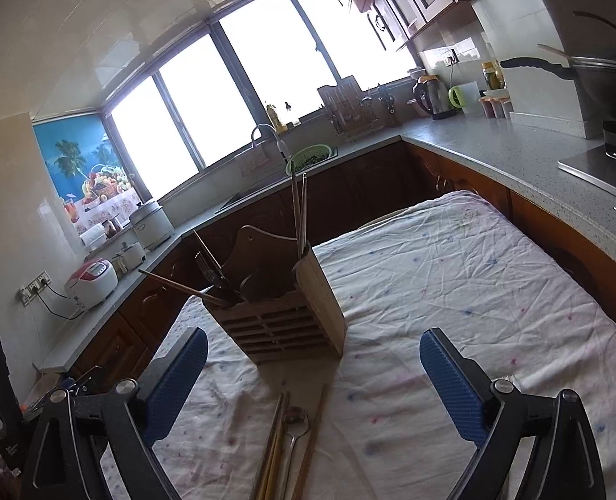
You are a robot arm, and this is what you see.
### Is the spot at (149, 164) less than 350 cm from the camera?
Yes.

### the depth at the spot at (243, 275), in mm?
372 mm.

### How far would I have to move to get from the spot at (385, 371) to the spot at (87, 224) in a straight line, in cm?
220.2 cm.

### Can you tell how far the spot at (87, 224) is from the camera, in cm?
156.9 cm.

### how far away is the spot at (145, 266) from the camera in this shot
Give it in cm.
135.5 cm.

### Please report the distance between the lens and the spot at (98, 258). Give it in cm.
148.6 cm.

